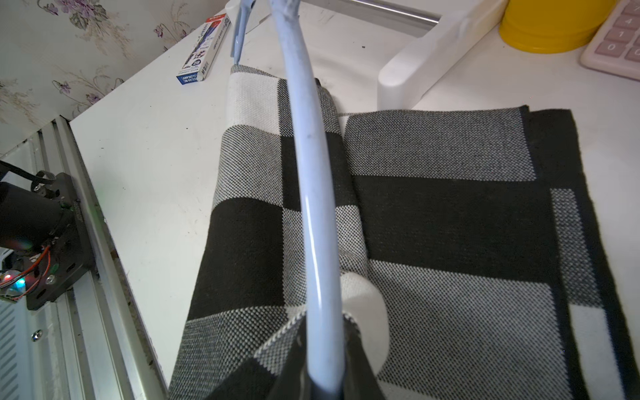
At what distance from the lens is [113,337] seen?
0.697 feet

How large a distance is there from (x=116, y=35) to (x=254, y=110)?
49.8 centimetres

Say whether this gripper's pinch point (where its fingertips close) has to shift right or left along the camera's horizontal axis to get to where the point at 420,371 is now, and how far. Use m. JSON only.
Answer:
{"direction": "right", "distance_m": 0.062}

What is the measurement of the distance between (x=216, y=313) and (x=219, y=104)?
0.307 meters

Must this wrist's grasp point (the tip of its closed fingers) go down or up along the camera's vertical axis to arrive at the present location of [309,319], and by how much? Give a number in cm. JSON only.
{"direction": "up", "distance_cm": 1.8}

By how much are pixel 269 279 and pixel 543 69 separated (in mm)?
333

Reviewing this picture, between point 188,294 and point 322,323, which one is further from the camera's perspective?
point 188,294

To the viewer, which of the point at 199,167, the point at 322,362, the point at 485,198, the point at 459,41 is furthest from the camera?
the point at 199,167

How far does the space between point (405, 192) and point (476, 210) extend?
0.180ft

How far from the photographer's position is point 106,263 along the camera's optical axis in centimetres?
25.4

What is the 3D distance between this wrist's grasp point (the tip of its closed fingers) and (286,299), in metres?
0.052

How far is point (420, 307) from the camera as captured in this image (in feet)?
0.518

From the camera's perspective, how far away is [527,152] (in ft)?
0.617

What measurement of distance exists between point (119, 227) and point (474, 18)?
47.0 cm

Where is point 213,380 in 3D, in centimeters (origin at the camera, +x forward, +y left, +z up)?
(11.4, 5.5, -8.6)

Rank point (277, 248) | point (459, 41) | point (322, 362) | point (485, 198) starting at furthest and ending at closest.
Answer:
point (459, 41)
point (485, 198)
point (277, 248)
point (322, 362)

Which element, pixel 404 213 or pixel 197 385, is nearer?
pixel 197 385

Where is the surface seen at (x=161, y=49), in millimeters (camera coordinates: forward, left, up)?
(519, 373, 323)

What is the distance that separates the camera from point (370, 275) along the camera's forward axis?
175 mm

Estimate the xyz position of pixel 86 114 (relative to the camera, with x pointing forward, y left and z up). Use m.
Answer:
(0.434, 0.459, 0.153)

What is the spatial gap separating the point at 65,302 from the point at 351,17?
1.704ft

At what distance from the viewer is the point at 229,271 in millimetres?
139

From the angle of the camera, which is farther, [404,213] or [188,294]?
[188,294]

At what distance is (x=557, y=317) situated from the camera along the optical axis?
0.451ft

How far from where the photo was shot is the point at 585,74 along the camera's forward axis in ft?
0.732

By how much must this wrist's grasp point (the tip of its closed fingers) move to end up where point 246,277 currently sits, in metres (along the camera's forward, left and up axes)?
(0.043, 0.047, 0.005)

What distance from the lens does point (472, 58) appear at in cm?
26.6
